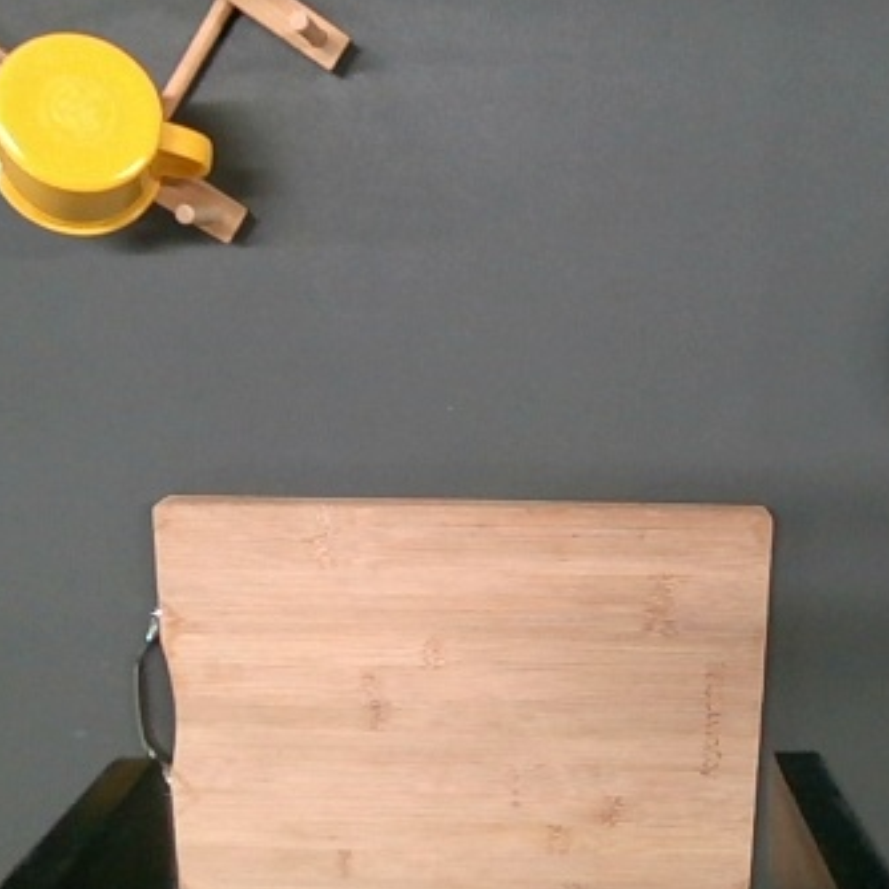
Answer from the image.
**After a 30 cm push forward along its pointing axis, is the end effector still shy of the wooden cutting board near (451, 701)? Reply YES or NO.**
YES

**what's the side-to-side gap from the fingers to the wooden cutting board**
Probably 3.8 cm to the left.

